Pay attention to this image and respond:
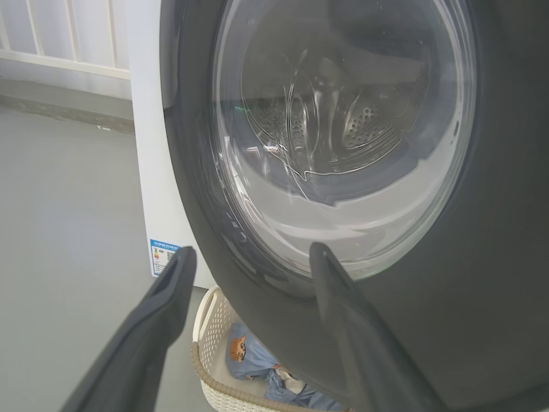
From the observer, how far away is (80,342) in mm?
501

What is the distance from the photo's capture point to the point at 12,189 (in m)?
0.793

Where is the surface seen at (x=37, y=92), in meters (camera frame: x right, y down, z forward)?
(-1.066, -0.512, 1.210)

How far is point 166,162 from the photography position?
1.523 ft

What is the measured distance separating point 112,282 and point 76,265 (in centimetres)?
10.2

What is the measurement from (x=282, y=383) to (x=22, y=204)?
0.817 m

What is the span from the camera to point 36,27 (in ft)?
3.387

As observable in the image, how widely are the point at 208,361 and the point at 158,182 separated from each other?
0.307 metres

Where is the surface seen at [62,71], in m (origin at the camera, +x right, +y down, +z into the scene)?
(-0.960, -0.608, 1.227)

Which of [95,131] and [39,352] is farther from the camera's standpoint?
[95,131]

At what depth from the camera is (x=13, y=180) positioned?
822 millimetres

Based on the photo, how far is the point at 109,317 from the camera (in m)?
0.549

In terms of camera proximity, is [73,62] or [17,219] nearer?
[17,219]

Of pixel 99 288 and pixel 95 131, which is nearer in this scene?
pixel 99 288

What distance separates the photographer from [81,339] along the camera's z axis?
506mm

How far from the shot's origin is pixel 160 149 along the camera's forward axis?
45.3cm

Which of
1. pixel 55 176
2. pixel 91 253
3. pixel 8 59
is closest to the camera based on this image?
pixel 91 253

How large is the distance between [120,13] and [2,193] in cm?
71.9

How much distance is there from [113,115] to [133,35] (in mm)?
975

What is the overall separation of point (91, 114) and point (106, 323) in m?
1.007

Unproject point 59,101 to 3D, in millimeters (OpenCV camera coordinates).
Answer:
(-930, -455, 1179)

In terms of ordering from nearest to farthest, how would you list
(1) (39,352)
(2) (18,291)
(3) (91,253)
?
(1) (39,352)
(2) (18,291)
(3) (91,253)

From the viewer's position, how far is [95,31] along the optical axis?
1.057 metres
